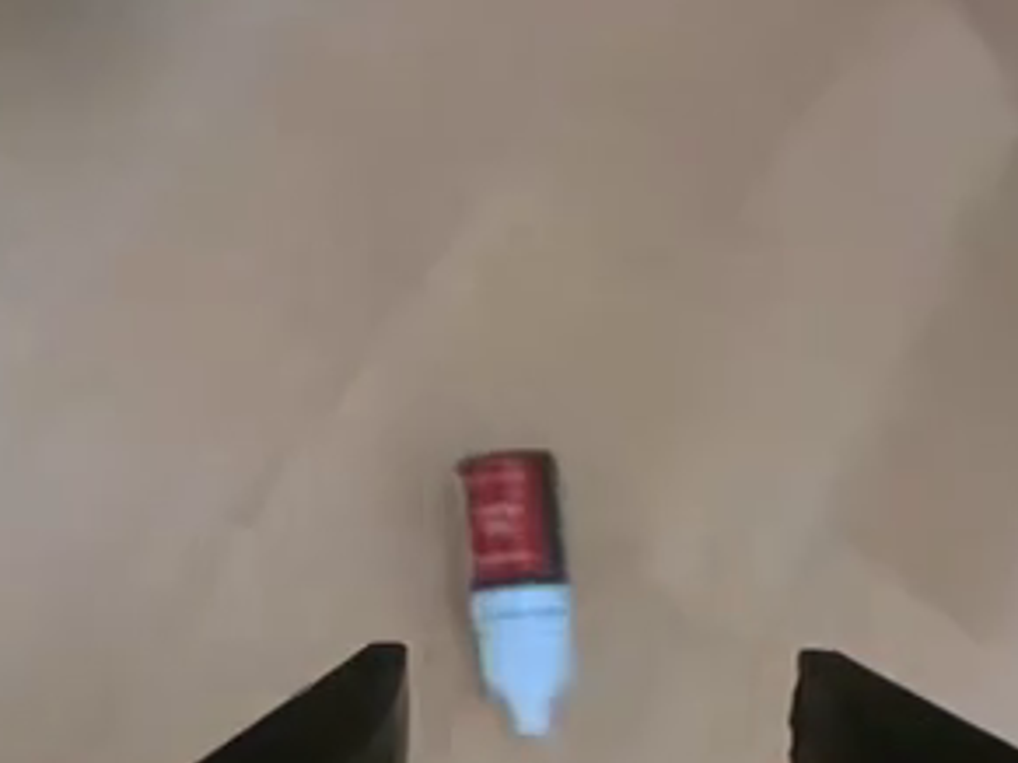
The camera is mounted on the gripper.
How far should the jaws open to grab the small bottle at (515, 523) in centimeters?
approximately 1.7 cm

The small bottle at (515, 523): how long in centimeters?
approximately 5.2 cm

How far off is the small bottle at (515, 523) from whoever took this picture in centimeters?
approximately 19.9 cm

